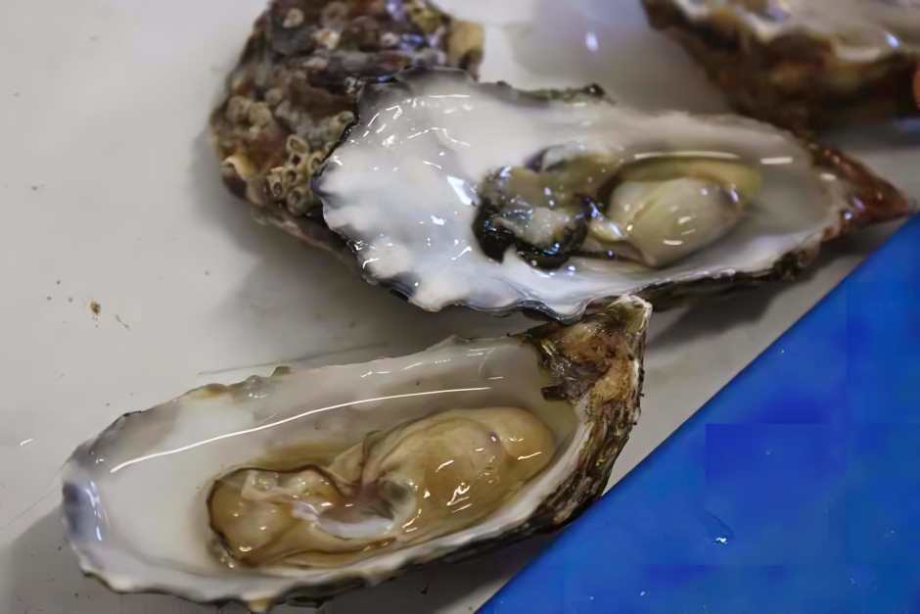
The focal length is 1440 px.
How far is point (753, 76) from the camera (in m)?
0.28
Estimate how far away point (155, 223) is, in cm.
28.0
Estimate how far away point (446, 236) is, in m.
0.26
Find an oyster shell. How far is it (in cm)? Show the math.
Position in the image: (564, 197)
Endpoints: (314, 187), (906, 212)
Span in pixels = sqrt((906 - 314)^2 + (212 - 187)^2) = 593 px
Real span: about 11.0 cm
Depth = focal length * real span / span in pixels = 1440 * 11.0 / 593 = 26.7 cm
